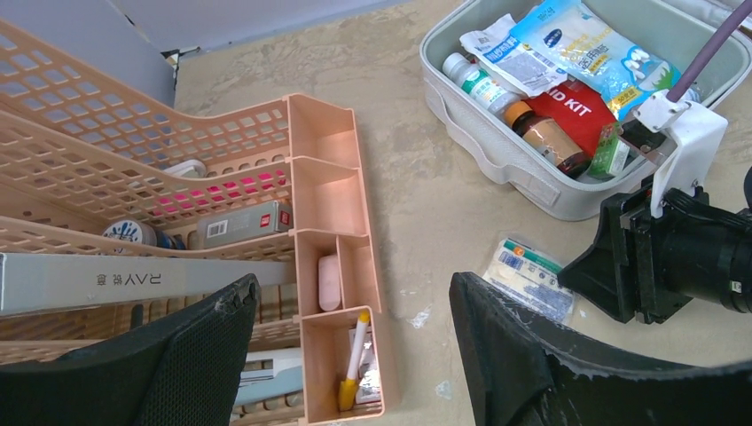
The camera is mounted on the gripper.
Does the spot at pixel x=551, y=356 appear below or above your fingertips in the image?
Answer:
below
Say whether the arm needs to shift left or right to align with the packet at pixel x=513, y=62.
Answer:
right
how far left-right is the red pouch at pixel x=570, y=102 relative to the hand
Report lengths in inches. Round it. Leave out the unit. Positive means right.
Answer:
9
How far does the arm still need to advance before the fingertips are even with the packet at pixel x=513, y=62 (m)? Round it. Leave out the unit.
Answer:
0.33
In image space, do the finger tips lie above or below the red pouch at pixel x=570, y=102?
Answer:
below
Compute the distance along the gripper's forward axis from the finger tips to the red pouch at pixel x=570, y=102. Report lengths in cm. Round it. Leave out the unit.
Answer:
30
